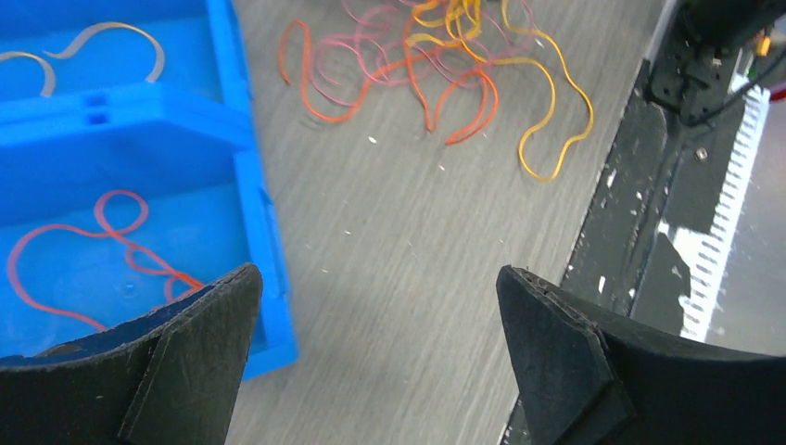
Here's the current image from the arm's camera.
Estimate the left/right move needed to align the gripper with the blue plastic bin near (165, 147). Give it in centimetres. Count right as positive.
-13.1
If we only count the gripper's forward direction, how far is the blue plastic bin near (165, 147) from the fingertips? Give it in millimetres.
105
